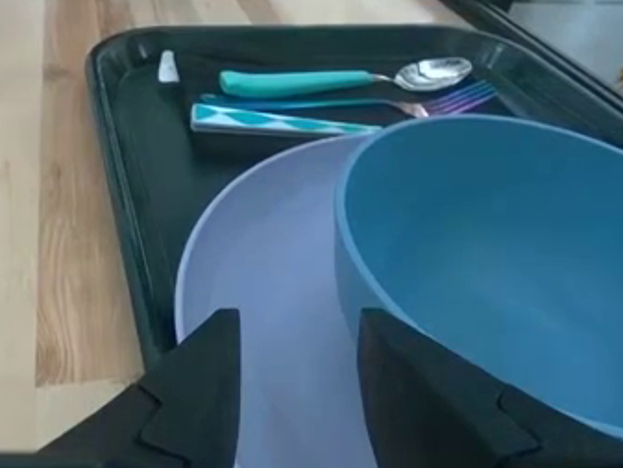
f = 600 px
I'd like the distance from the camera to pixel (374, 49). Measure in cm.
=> 51.9 centimetres.
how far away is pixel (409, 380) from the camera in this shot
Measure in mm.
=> 83 millimetres.
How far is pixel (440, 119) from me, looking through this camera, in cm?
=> 27.7 centimetres.
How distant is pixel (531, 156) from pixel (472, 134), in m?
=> 0.028 metres.
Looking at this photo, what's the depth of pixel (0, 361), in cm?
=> 22.5 centimetres.
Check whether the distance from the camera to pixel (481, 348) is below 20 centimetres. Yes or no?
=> No.
